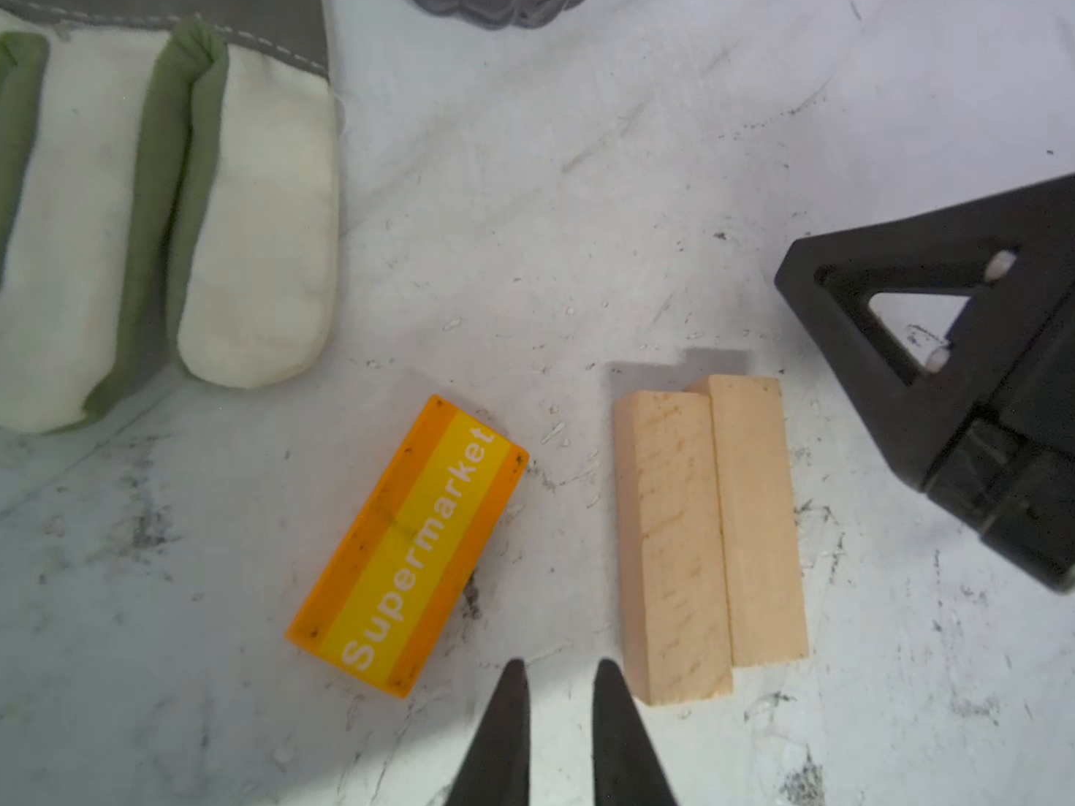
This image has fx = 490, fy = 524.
Question: Which is nearer to bumping into the top border of the picture: the orange rectangular block at 377,609 or the cream-and-green cloth glove?
Answer: The cream-and-green cloth glove.

Question: Name the side of the orange rectangular block at 377,609 where the cream-and-green cloth glove isn't, left or right.
Answer: Right.

Question: Which side of the photo is the cream-and-green cloth glove on, left or right?
Answer: Left.

